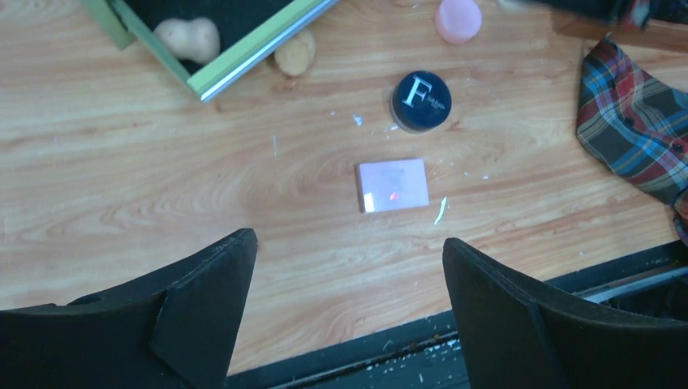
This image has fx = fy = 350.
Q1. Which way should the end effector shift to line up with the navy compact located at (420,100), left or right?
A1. Right, as far as I can tell.

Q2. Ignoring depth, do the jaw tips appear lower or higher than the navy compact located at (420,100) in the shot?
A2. The jaw tips are lower in the shot.

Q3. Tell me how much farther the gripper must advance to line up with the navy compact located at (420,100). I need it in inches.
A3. 9.3 in.

